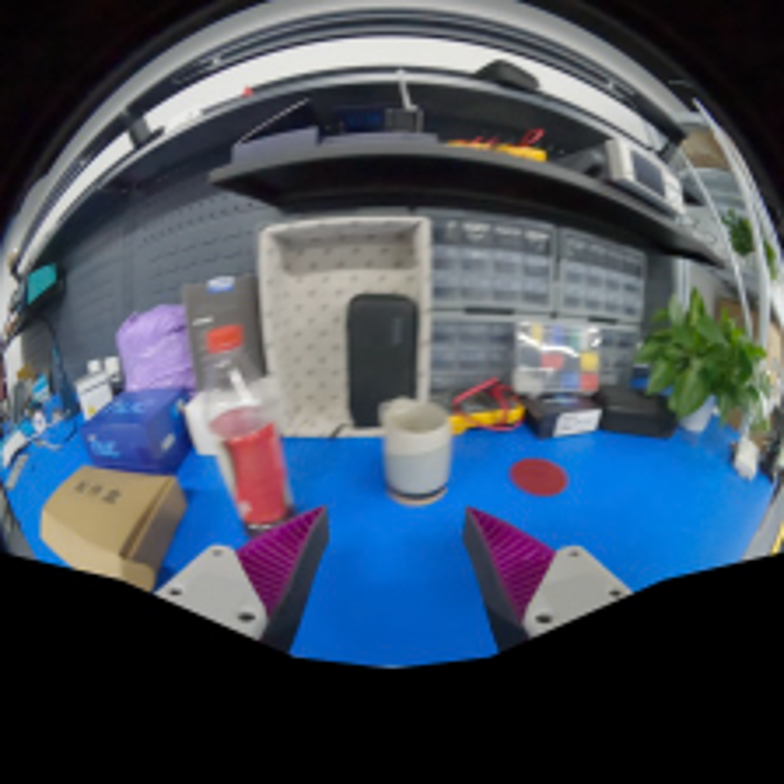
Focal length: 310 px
If the camera focused exactly on the red cap at column 225, row 341, would the red coaster-like disc be blurred because it lies behind the focus or in front of the focus?
Answer: behind the focus
Is the red cap at column 225, row 341's pixel x-coordinate less than half the image width?
Answer: yes
Is the pixel column number of the red coaster-like disc higher than that of the image's centre column?
Answer: yes
Towing the red cap at column 225, row 341 and the red coaster-like disc away from the lens together, is the red cap at column 225, row 341 the trailing one?
Answer: yes
If a divider were set up midway between the red coaster-like disc and the pale cup, which compartment would the red coaster-like disc end up in, from the camera's view: left or right?
Answer: right
When a scanner sweeps this picture from top to bottom, does it reach the red cap at column 225, row 341 earlier than the red coaster-like disc?
Answer: yes
